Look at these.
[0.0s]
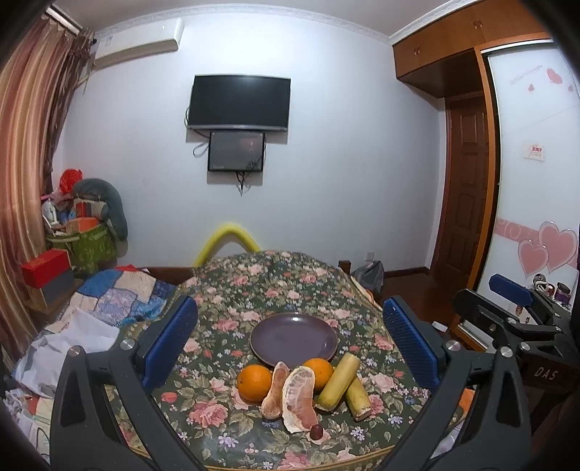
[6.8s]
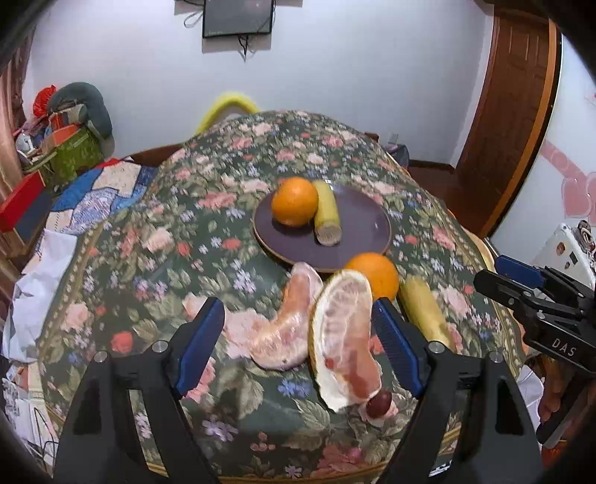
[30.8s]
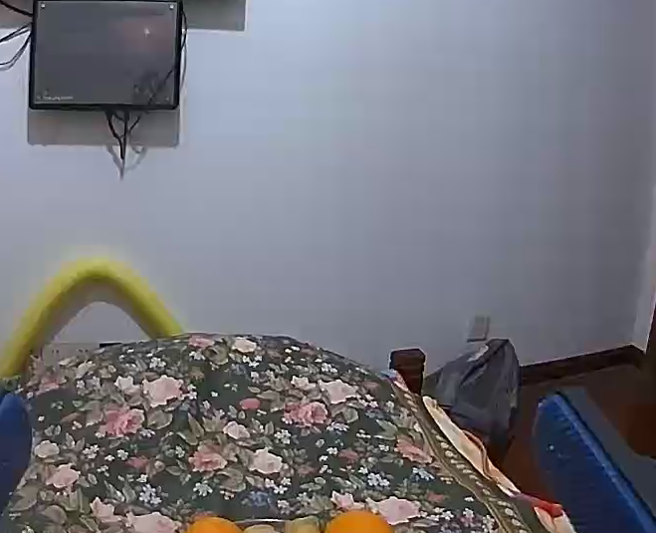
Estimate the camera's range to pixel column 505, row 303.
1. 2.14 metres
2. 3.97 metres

1

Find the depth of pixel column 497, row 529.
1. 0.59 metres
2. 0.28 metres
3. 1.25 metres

1

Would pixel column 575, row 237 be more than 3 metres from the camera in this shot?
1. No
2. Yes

1

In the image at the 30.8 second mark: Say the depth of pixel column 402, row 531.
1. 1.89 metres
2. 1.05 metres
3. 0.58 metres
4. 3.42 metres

3

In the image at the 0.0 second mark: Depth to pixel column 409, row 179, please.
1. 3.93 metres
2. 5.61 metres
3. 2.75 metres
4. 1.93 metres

4

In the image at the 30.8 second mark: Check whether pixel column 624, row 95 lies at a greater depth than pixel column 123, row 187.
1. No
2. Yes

2

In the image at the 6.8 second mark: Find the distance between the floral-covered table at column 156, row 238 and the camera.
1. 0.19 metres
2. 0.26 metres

2

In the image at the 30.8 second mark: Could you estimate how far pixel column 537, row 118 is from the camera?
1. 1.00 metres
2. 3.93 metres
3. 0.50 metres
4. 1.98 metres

4

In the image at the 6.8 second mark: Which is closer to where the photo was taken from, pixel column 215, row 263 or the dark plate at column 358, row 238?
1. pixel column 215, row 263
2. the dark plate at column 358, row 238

1

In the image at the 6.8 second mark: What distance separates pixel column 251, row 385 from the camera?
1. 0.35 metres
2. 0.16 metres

2

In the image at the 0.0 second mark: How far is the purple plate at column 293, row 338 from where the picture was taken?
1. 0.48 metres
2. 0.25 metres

1

